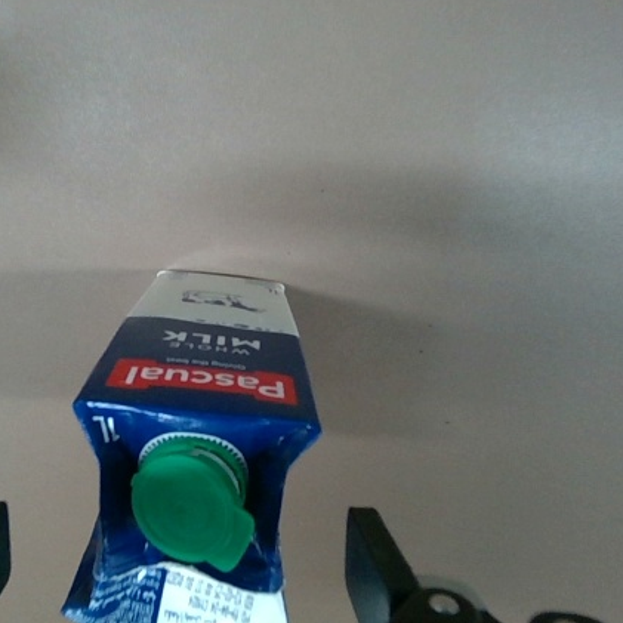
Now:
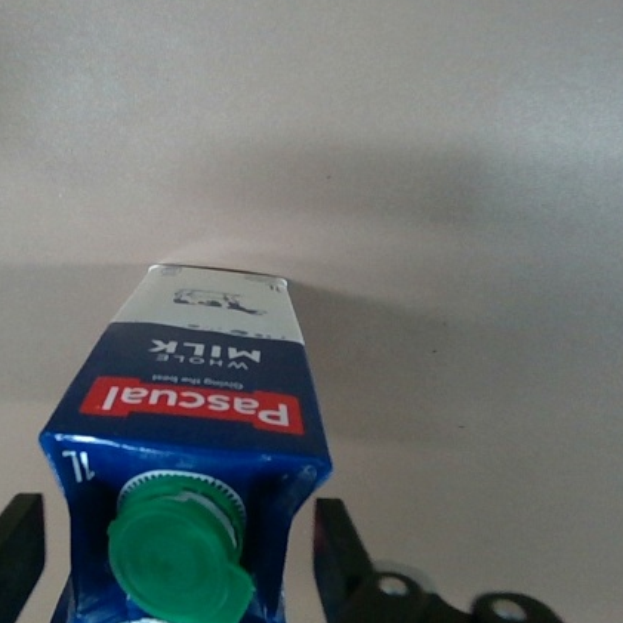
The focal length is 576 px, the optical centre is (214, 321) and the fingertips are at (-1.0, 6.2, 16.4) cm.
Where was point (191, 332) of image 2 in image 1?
[199, 325]
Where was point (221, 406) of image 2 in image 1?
[226, 382]
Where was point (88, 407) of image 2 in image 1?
[113, 381]
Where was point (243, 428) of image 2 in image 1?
[245, 399]
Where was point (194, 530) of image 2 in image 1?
[205, 480]
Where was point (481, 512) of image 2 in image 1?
[468, 502]
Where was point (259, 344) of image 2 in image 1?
[259, 335]
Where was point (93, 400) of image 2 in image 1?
[117, 376]
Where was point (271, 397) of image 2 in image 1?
[269, 376]
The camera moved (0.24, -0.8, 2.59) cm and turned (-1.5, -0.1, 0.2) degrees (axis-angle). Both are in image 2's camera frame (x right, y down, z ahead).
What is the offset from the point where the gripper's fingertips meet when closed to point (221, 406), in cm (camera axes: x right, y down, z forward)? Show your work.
Match in image 1: (226, 382)
Lens distortion: small
Without the rotation = (226, 382) rotated by (1.5, 0.1, -0.2) degrees = (227, 367)
Parallax in y = 367 − 406 = -39 px
Pixels from centre = 367 − 321 = 46 px
Depth = (focal length × move down − pixels from centre × move ahead) / parallax = (576 × (-0.8) − 46 × 2.59) / (-39) = (-460.8 − 119.14) / (-39) = -579.94 / (-39) = 14.9 cm
Right of the camera = (x − centre x) × depth / focal length = (221 − 214) × 14.9 / 576 = 0.2 cm
Down from the camera = (y − centre y) × depth / focal length = (406 − 321) × 14.9 / 576 = 2.2 cm
Offset = (right, down, depth) − fingertips = (0.2, 2.2, 14.9) − (-1.0, 6.2, 16.4) = (1.2, -4.0, -1.5) cm
Between the fingers? no
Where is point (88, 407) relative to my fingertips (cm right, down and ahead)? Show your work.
Match in image 1: (113, 381)
Lens distortion: small
Without the rotation = (113, 381) rotated by (1.5, 0.1, -0.2) degrees = (114, 366)
Parallax in y = 366 − 407 = -41 px
Pixels from centre = 366 − 321 = 45 px
Depth = (focal length × move down − pixels from centre × move ahead) / parallax = (576 × (-0.8) − 45 × 2.59) / (-41) = (-460.8 − 116.55) / (-41) = -577.35 / (-41) = 14.1 cm
Right of the camera = (x − centre x) × depth / focal length = (88 − 214) × 14.1 / 576 = -3.1 cm
Down from the camera = (y − centre y) × depth / focal length = (407 − 321) × 14.1 / 576 = 2.1 cm
Offset = (right, down, depth) − fingertips = (-3.1, 2.1, 14.1) − (-1.0, 6.2, 16.4) = (-2.1, -4.1, -2.3) cm
Between the fingers? no
